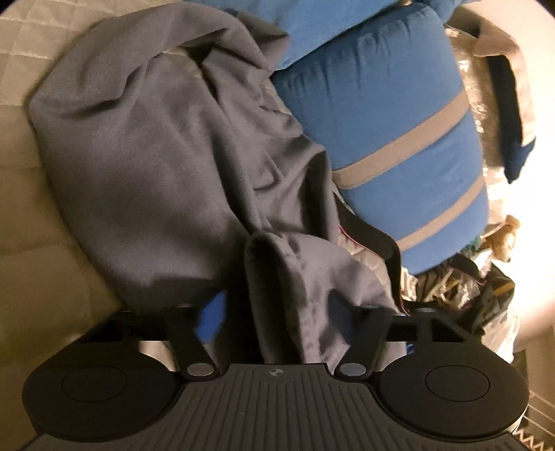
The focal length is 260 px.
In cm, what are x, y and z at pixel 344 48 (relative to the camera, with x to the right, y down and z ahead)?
(9.8, -26.1, 28.4)

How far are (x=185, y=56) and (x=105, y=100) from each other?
13.2 centimetres

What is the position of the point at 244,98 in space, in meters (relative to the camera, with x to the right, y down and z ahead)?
(-0.028, -0.127, 0.216)

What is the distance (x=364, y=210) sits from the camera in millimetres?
450

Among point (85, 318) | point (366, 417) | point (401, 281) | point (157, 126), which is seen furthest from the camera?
point (401, 281)

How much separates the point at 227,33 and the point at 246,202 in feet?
0.424

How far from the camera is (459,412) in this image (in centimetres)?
3.7

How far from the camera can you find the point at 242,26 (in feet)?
0.477

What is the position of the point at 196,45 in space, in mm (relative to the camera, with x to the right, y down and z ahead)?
(-70, -169, 177)

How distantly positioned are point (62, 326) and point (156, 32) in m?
0.153

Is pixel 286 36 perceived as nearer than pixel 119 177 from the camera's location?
No

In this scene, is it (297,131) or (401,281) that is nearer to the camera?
(297,131)

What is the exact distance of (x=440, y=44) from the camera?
26.5 centimetres

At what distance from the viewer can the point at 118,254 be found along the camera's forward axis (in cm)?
10.3

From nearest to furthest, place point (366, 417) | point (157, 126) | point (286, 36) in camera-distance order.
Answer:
point (366, 417) → point (157, 126) → point (286, 36)

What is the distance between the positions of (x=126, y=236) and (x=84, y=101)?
0.236 ft

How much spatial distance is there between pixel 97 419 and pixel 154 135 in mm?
137

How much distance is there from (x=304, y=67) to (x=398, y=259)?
1.344 feet

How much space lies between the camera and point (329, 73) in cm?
30.2

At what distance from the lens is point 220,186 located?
164 mm

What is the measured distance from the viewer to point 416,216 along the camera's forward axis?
0.462 metres

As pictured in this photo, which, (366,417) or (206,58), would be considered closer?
(366,417)

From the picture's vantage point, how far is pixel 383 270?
0.462 m
